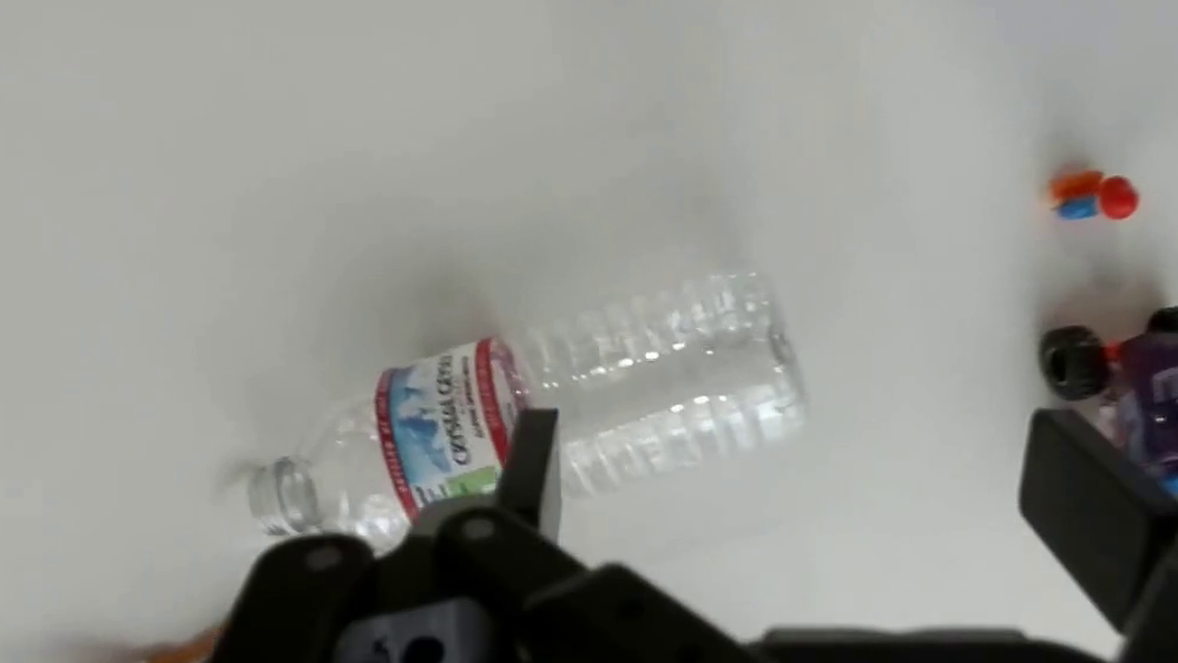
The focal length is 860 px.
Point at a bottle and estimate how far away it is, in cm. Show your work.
Location: (666, 374)
Endpoints: (250, 496), (790, 348)
Size in the image = √((790 - 250)² + (496 - 348)²) = 560 px
Real size ≈ 21.8 cm
Depth = focal length · real size / size in the image = 860 · 21.8 / 560 = 33.5 cm
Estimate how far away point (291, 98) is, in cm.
31.6
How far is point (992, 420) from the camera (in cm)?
33.7
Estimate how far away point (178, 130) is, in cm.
31.8
